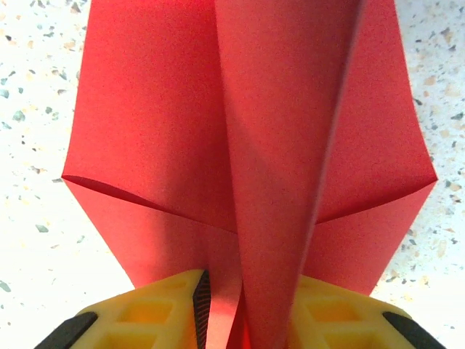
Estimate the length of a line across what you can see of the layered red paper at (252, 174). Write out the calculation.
Actual span: about 11.1 cm
Edge pixels: (63, 174), (434, 174)
Apparent span = 434 - 63 = 371 px
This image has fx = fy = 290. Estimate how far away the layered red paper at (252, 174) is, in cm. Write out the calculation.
Depth = focal length * actual span / apparent span = 290 * 11.1 / 371 = 8.7 cm
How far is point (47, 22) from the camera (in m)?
0.076
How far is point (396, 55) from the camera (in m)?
0.076
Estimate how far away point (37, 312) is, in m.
0.098
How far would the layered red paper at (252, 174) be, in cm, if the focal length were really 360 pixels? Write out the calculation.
Depth = focal length * actual span / apparent span = 360 * 11.1 / 371 = 10.8 cm
